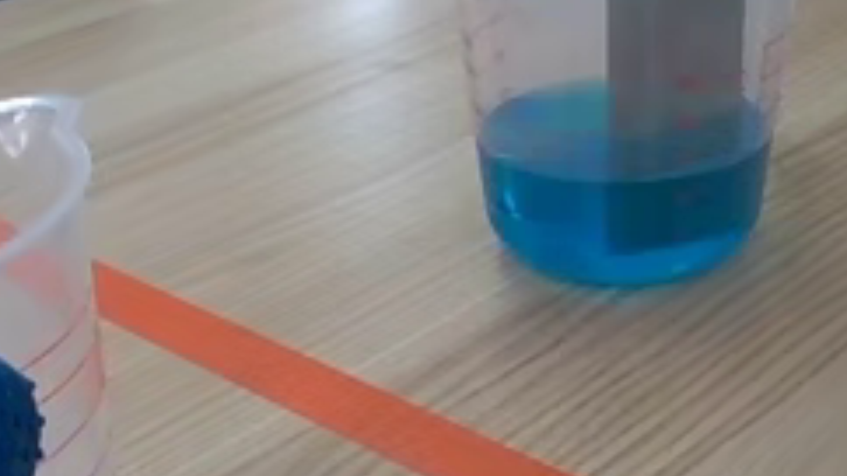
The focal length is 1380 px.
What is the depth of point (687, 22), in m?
0.321
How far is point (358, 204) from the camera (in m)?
0.430
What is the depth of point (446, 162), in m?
0.454
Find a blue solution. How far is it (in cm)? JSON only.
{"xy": [652, 201], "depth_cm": 34.9}
